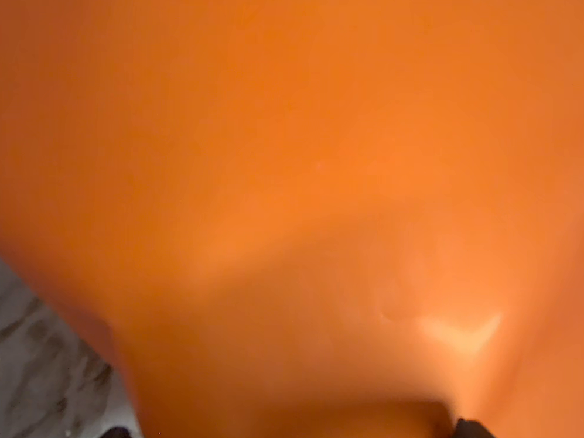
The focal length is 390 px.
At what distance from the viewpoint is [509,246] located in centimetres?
9.4

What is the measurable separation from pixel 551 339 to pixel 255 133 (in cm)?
10.1

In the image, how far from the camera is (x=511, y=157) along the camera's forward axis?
0.095 metres

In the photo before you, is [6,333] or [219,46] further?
[6,333]

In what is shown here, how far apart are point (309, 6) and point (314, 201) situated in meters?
0.035

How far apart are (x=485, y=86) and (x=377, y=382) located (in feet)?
0.223

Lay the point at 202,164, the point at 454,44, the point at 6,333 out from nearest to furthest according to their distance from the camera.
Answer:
1. the point at 202,164
2. the point at 454,44
3. the point at 6,333

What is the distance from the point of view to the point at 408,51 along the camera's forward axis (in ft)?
0.271

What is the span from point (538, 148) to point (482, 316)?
0.043m

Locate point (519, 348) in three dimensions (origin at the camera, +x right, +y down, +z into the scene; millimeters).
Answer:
(57, 30, 98)

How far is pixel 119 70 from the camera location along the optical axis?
0.071 meters

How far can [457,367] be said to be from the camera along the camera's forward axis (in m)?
0.089

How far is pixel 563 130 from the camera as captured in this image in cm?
10.2

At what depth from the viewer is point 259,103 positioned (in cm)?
7.0

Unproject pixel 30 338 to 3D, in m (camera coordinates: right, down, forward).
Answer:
(-0.076, 0.033, 0.114)

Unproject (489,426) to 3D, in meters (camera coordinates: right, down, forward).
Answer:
(0.049, 0.049, 0.097)

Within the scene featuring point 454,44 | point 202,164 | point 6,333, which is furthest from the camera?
point 6,333

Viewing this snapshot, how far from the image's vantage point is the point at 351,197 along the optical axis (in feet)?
0.247

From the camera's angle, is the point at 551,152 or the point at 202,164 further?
the point at 551,152

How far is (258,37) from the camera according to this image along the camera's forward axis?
2.79 inches

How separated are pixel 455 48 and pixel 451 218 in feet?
0.117
